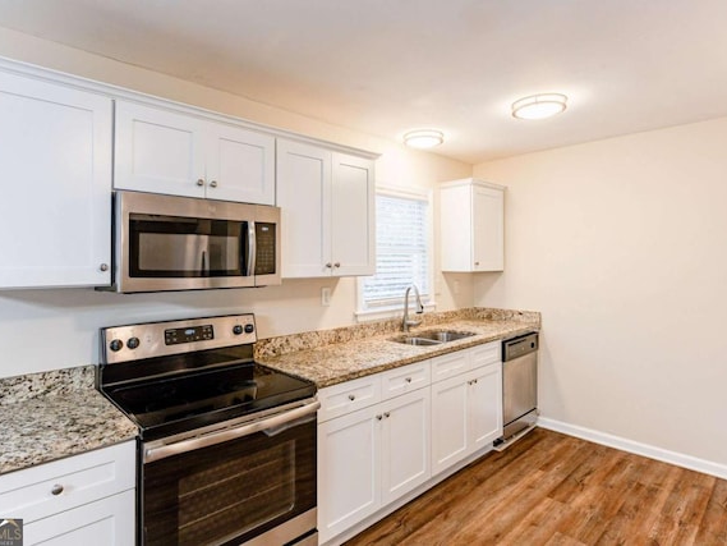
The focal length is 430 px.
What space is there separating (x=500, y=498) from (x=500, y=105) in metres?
2.48

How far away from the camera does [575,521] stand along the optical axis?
2476 mm

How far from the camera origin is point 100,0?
1577mm

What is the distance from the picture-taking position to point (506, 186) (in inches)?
161

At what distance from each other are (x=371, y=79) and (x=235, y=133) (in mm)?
806

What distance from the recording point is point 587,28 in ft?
6.09

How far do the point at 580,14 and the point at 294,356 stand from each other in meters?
2.18

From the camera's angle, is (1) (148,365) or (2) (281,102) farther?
(2) (281,102)

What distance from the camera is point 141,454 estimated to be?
143 centimetres

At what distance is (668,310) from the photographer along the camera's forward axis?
127 inches

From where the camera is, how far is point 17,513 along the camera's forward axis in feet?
4.01

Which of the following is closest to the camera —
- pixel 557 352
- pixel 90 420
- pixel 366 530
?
pixel 90 420

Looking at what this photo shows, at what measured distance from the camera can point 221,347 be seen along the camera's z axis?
2.22m

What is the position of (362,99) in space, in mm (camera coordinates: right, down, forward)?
(-10, -1051, 2573)

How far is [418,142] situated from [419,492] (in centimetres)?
246

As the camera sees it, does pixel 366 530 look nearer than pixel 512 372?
Yes

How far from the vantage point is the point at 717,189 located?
3.00 metres

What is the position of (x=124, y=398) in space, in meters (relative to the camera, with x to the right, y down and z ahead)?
(-1.00, 0.52, 1.74)

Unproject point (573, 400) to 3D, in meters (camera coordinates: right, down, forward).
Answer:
(1.80, 1.10, 3.71)

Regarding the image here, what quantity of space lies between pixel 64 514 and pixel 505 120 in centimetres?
316

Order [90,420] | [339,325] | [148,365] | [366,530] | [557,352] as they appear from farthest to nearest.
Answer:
[557,352] > [339,325] > [366,530] > [148,365] > [90,420]

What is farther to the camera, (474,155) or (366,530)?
(474,155)

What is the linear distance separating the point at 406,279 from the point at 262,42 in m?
2.20
